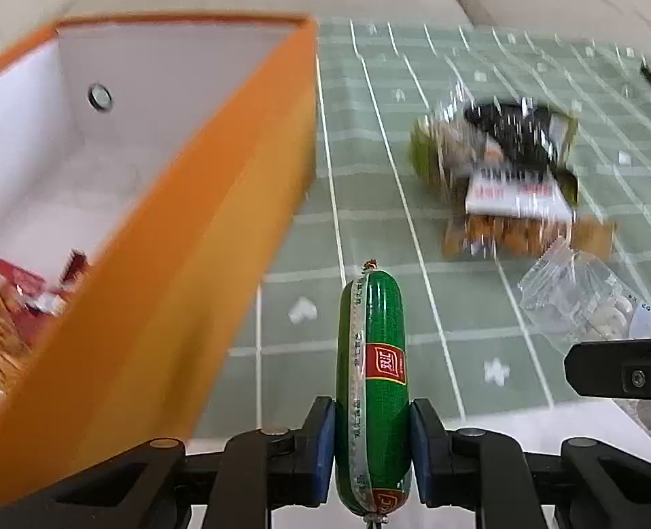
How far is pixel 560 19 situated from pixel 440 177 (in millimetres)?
542

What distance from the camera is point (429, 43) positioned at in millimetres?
551

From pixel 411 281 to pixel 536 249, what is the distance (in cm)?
7.7

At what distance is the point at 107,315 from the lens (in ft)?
0.458

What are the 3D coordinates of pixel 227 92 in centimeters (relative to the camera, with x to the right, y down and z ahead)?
(-6.7, -11.4, 32.3)

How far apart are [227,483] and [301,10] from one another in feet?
2.157

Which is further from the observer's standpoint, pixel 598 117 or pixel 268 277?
pixel 598 117

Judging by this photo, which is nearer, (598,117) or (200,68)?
(200,68)

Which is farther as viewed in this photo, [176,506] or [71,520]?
[176,506]

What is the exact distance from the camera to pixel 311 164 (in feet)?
1.108

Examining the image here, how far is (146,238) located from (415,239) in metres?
0.188

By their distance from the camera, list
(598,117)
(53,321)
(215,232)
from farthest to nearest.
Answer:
(598,117), (215,232), (53,321)

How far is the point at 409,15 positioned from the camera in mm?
621

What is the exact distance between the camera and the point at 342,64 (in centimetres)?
49.4

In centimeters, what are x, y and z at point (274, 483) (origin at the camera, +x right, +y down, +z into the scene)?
(-1.1, 4.3, 9.5)

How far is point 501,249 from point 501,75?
0.282 metres

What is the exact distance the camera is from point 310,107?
302mm

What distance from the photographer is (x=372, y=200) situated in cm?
33.4

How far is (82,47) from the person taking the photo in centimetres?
32.4

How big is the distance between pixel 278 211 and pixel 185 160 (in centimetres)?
11.9

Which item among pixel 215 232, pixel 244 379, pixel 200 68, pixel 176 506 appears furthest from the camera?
pixel 200 68

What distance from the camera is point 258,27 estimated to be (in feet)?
0.934

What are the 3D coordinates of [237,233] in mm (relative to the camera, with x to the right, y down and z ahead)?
(-40, -14, 230)
